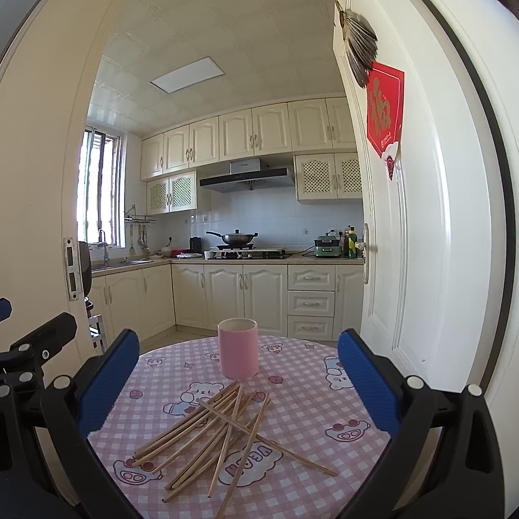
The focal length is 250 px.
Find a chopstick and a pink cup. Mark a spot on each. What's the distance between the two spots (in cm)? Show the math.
Chopstick: at (229, 420), depth ≈ 30.9 cm
Pink cup: at (238, 339), depth ≈ 44.9 cm
Offset in the image plane ≈ 8.8 cm
Depth offset = 44.9 − 30.9 = 14.0 cm
Total distance = √(offset in the image plane² + depth offset²) = √(8.8² + 14.0²) = 16.5 cm
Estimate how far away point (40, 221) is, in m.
0.378
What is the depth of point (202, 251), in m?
2.896
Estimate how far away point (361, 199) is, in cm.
201.4
